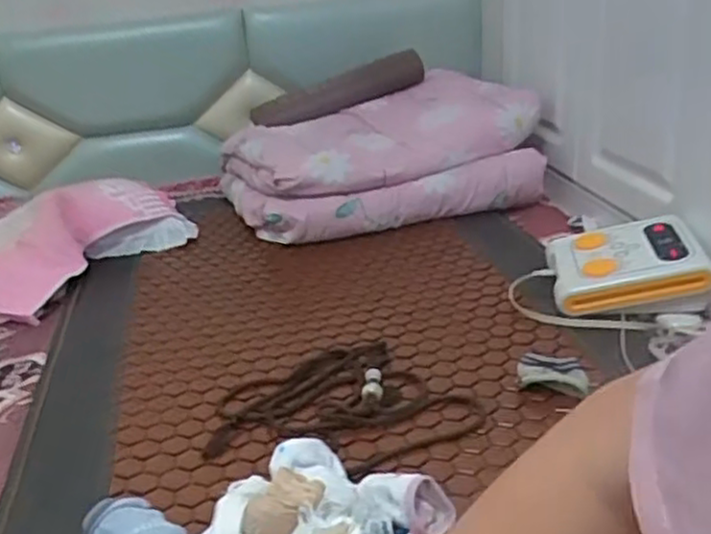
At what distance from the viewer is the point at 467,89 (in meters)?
1.562

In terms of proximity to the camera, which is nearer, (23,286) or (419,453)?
(419,453)

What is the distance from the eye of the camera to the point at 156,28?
5.415 ft

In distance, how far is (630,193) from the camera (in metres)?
1.309

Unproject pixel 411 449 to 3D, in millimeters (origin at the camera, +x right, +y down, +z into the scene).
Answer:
(59, 194, 782)

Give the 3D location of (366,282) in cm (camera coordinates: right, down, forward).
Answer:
(1.7, 2.5, 116.4)

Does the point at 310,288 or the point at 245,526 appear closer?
the point at 245,526

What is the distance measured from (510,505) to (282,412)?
1.729 feet

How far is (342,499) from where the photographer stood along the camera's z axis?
620 millimetres

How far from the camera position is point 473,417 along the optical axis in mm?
822

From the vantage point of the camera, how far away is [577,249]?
1.068 meters

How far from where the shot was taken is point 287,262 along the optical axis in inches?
49.96

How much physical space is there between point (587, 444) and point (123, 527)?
0.435 m

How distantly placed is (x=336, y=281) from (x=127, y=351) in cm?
34.5

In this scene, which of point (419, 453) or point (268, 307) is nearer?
point (419, 453)

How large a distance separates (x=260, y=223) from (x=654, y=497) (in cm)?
107.3

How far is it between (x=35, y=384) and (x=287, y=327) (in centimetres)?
35.3

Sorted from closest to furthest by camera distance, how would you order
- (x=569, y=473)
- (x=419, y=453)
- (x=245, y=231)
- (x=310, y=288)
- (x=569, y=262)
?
(x=569, y=473) → (x=419, y=453) → (x=569, y=262) → (x=310, y=288) → (x=245, y=231)

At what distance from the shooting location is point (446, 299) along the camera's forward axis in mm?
1092

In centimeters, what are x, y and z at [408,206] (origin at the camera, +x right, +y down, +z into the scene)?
(9.6, -11.1, 133.7)

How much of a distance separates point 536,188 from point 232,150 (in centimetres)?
62.4

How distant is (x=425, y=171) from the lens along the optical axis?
1.352m

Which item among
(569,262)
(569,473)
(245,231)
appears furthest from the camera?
(245,231)
